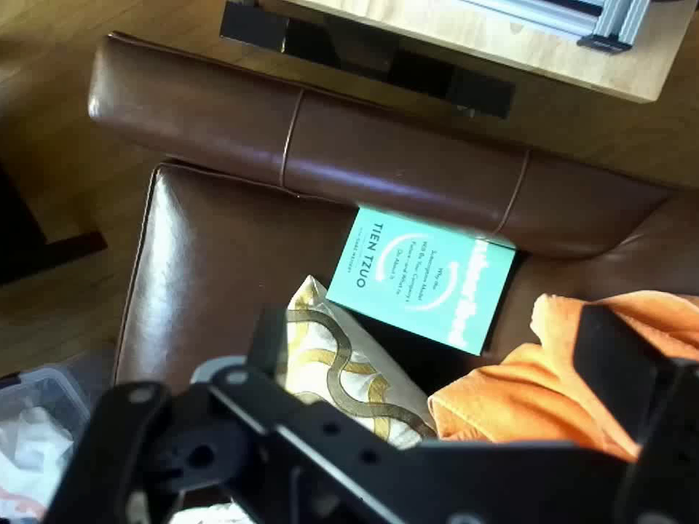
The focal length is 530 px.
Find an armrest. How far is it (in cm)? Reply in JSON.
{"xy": [395, 160], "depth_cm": 62.6}
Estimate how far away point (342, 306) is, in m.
0.788
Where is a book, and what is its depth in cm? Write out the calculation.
Pixel: (417, 279)
Edge pixels: (343, 246), (499, 302)
Apparent size = sqrt((499 - 343)**2 + (302 - 246)**2) = 166 px
Physical size ~ 23.4 cm
Depth = focal length * physical size / apparent size = 530 * 23.4 / 166 = 74.7 cm
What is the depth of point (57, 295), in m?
1.350
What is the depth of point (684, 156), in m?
1.147
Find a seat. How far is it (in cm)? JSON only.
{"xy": [207, 276], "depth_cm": 83.2}
